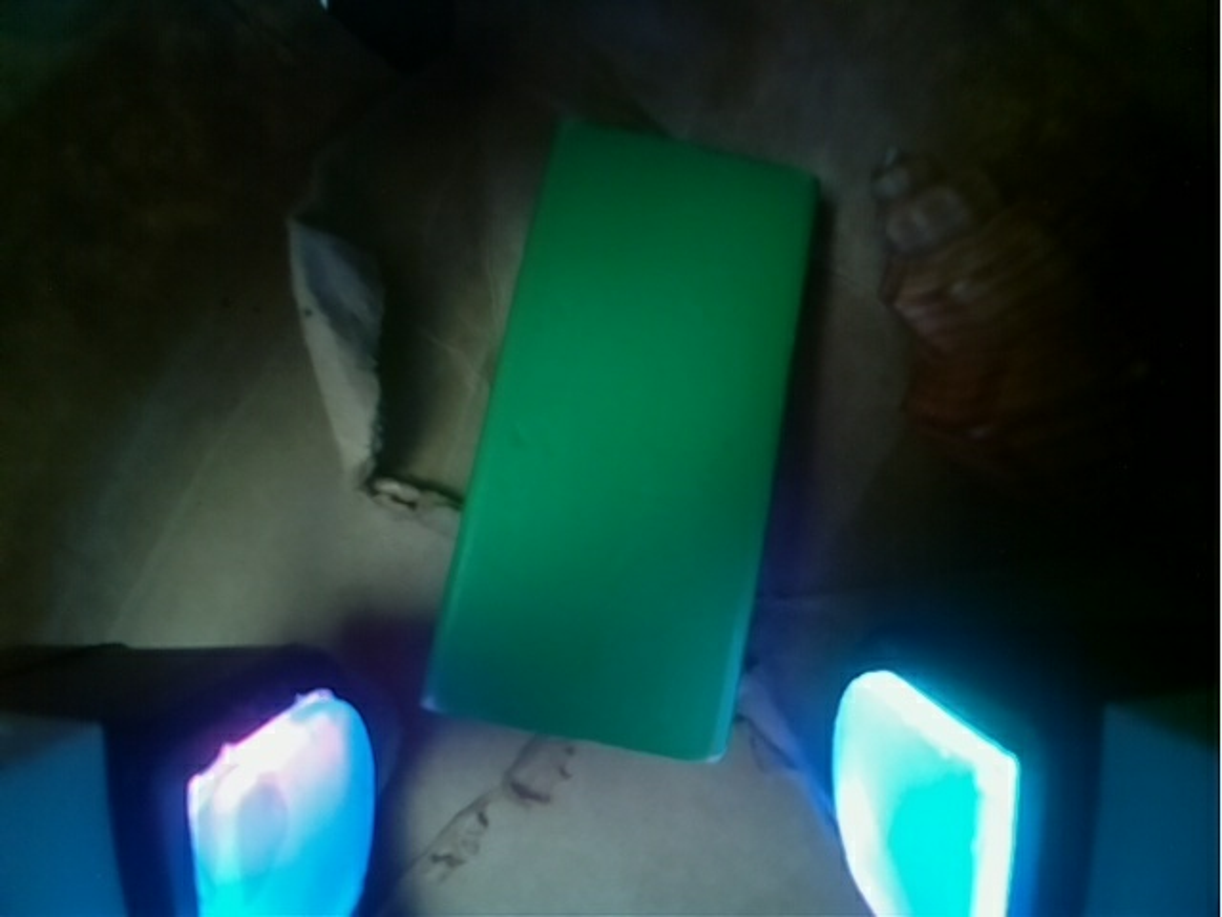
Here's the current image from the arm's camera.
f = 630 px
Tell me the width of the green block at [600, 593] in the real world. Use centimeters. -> ~2.8 cm
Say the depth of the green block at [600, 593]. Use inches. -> ~2.4 in
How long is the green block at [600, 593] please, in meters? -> ~0.060 m
